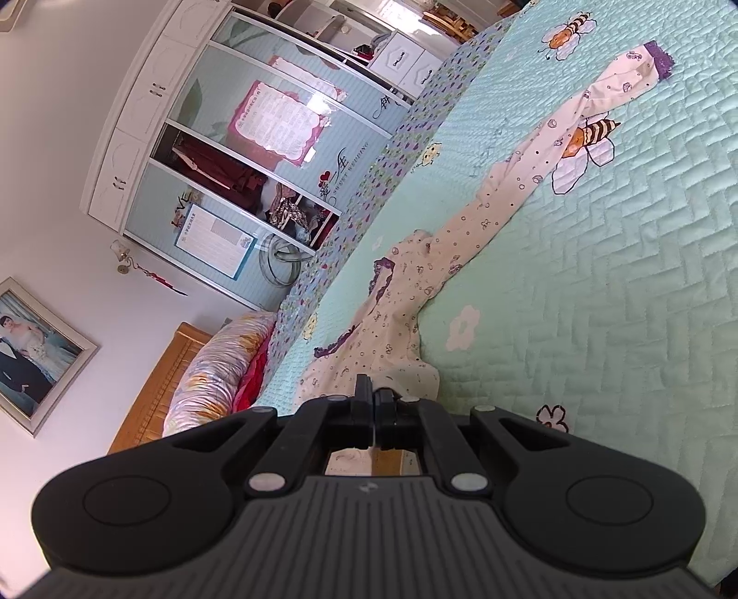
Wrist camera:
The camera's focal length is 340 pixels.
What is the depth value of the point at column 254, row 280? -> 2.67 meters
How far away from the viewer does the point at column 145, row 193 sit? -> 2.26 meters
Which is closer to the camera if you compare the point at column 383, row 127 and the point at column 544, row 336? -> The point at column 544, row 336
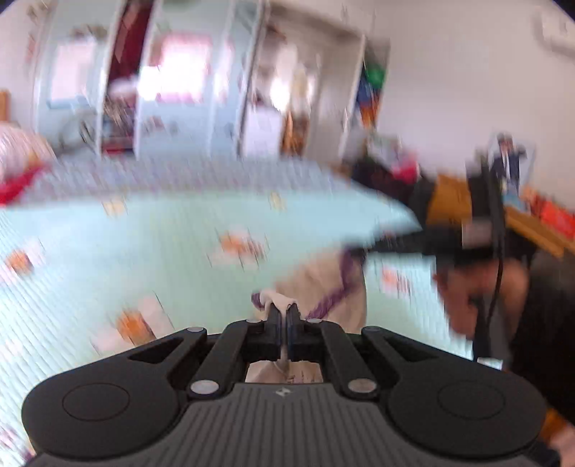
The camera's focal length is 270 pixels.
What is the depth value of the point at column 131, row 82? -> 1.72 meters
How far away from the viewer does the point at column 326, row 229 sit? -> 0.72 meters
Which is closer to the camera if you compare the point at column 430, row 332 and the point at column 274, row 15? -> The point at column 430, row 332
